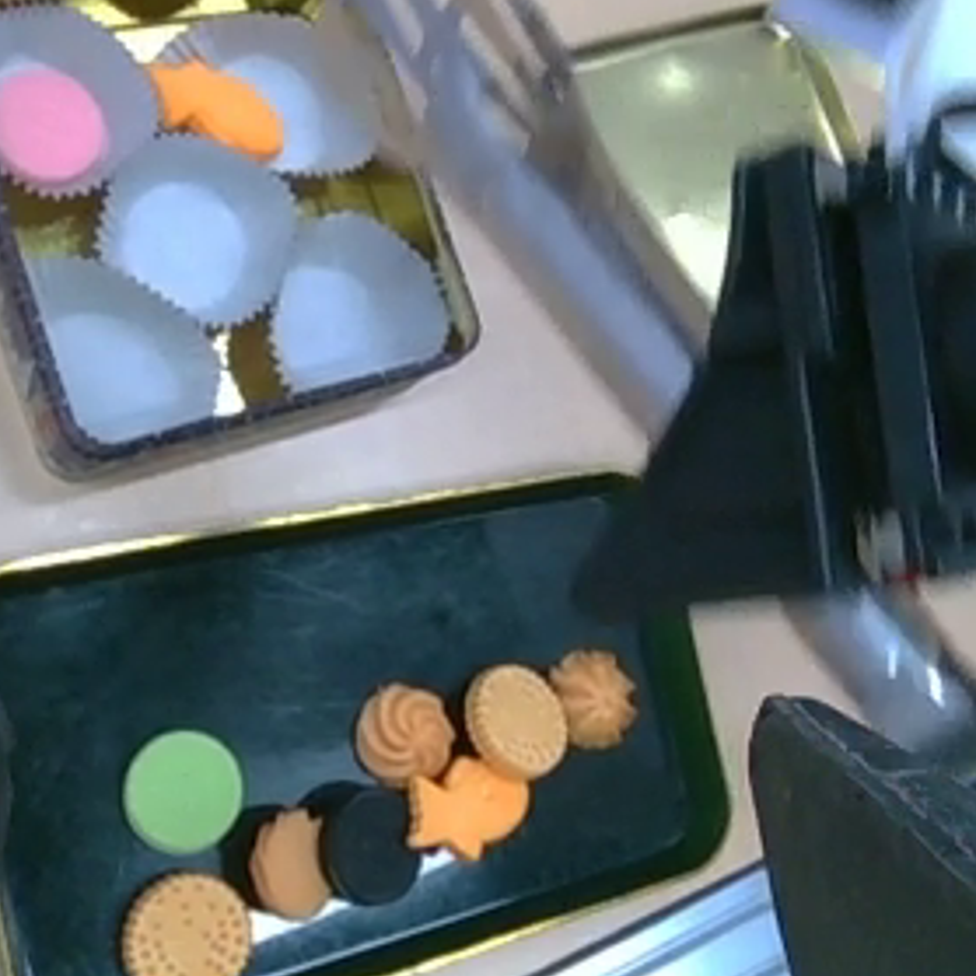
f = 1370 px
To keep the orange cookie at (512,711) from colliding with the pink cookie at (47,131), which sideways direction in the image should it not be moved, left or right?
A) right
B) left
B) left
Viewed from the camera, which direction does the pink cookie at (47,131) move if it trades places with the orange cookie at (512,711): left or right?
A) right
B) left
A) right
